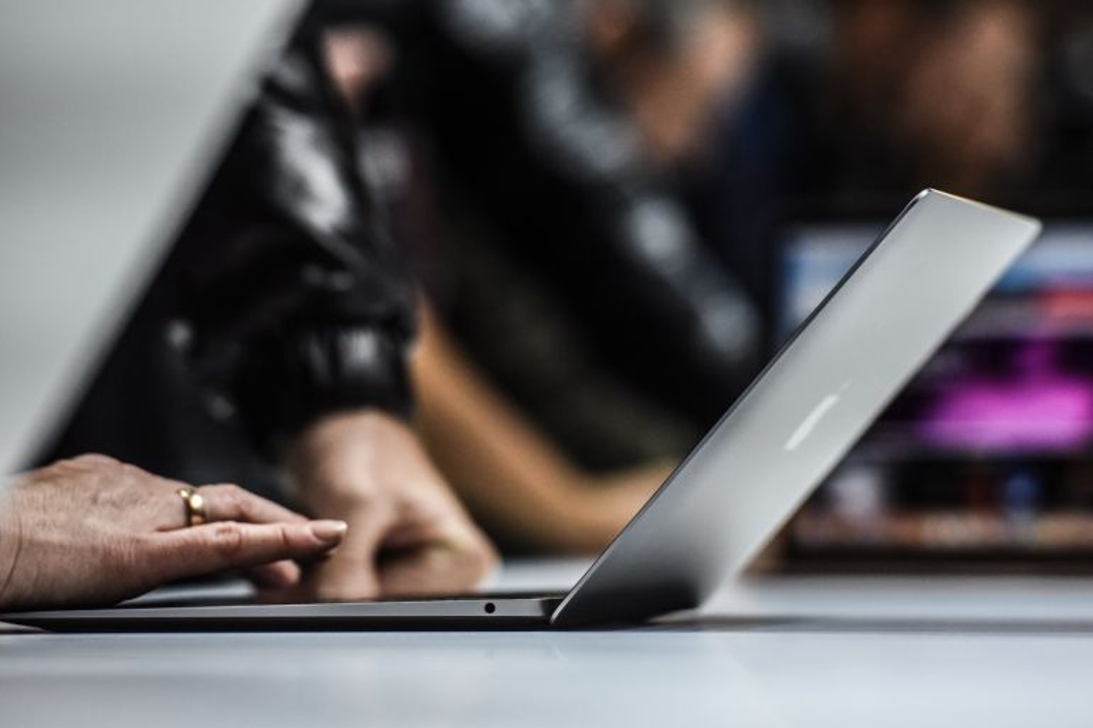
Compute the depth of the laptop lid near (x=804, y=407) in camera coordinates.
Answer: Looks like 77.4 centimetres.
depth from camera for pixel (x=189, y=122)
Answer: 60.5 centimetres or so.
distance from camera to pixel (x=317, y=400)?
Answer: Approximately 99.1 centimetres.
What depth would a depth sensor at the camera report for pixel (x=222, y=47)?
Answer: Pixel (x=222, y=47) sits about 61.0 centimetres away.
